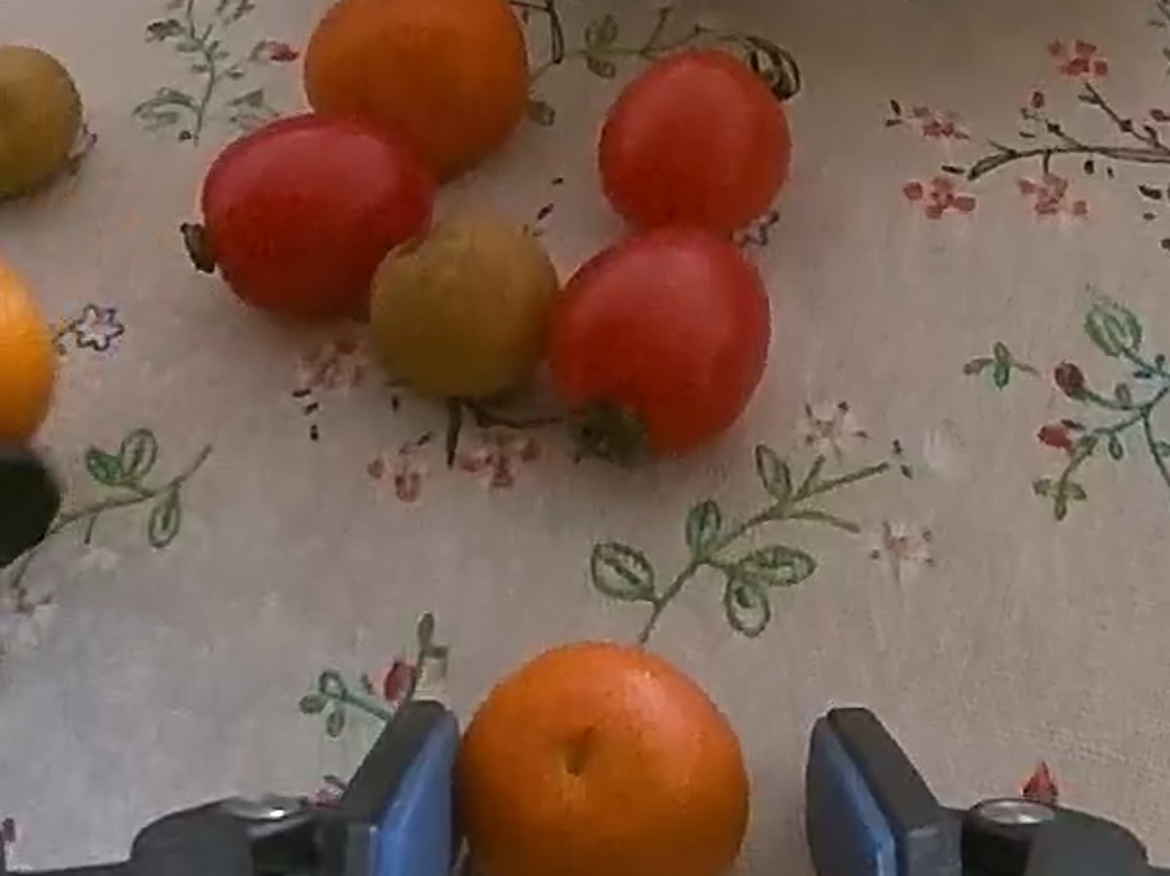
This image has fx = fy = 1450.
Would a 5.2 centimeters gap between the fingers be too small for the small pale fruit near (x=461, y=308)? no
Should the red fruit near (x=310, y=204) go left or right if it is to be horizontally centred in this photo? right
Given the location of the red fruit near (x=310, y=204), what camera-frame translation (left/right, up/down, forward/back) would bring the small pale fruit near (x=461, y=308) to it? left by 2.3 centimeters, up by 1.6 centimeters, forward by 0.8 centimeters
